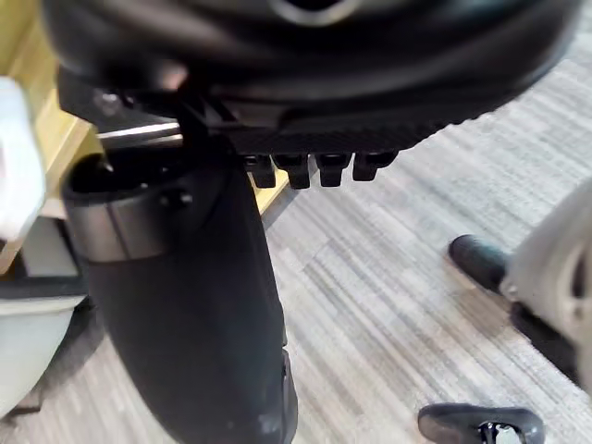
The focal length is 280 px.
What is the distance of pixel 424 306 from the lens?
53.2 cm

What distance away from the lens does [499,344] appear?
477 millimetres

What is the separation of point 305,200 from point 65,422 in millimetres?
1102

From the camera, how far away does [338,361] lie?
22.74 inches

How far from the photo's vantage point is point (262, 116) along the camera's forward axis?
0.048 meters

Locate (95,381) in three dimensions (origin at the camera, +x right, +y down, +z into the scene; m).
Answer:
(-0.646, 0.486, 0.852)

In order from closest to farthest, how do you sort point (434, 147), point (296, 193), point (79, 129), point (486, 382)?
point (79, 129)
point (486, 382)
point (434, 147)
point (296, 193)

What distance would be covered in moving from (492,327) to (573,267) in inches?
15.21

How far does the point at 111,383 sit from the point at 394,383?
82.1 centimetres

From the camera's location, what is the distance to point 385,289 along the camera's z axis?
0.564m

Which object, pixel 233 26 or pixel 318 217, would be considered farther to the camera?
pixel 318 217

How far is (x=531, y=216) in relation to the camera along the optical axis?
0.483 metres

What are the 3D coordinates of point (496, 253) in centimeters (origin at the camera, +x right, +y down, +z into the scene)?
(33.0, 4.8, 47.4)

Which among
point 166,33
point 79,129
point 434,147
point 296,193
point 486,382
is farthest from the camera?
point 296,193

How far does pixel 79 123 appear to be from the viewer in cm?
26.7

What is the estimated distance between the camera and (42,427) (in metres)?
0.952

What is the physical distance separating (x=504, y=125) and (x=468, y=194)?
0.143m

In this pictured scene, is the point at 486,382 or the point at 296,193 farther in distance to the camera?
the point at 296,193

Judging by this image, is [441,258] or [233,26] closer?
[233,26]

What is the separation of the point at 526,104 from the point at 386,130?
0.630 m

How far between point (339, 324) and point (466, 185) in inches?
14.80

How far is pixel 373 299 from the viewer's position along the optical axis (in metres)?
0.570

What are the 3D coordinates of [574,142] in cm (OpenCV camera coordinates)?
(46.6, -14.2, 47.0)
